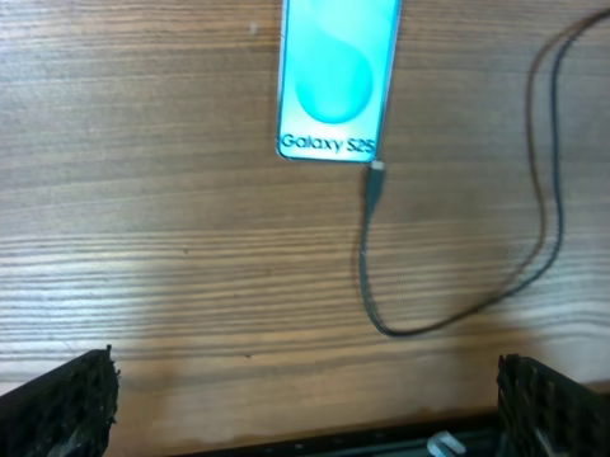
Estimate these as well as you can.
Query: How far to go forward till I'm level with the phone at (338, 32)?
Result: 21.0 cm
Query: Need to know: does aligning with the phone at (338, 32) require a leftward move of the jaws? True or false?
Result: false
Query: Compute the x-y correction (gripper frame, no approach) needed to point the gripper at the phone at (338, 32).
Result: 1.4 cm to the right, 7.0 cm up
